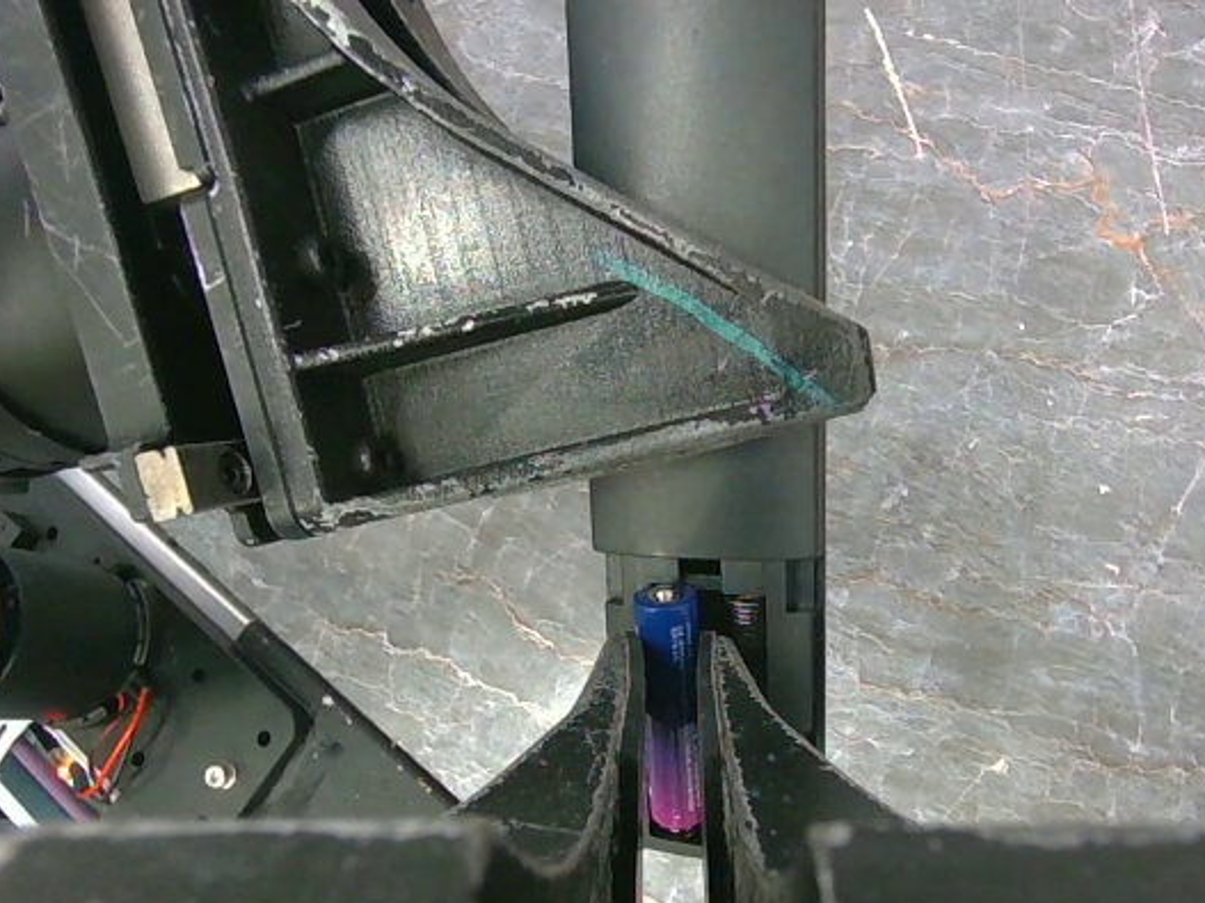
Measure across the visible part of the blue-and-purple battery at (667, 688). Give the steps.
Physical span ~ 4.3 cm
Endpoints: (665, 583), (671, 830)
Apparent span = sqrt((671 - 665)**2 + (830 - 583)**2) = 247 px
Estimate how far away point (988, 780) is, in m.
0.284
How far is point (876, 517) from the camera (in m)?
0.308
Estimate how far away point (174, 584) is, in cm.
36.8
